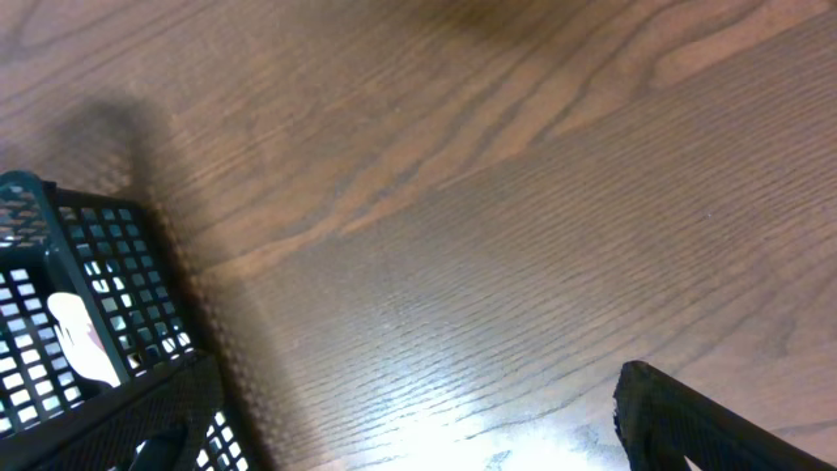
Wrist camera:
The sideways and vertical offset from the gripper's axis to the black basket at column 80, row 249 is 20.1 cm left and 4.2 cm down.
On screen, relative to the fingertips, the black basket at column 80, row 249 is higher.
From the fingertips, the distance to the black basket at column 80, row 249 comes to 25.6 cm.
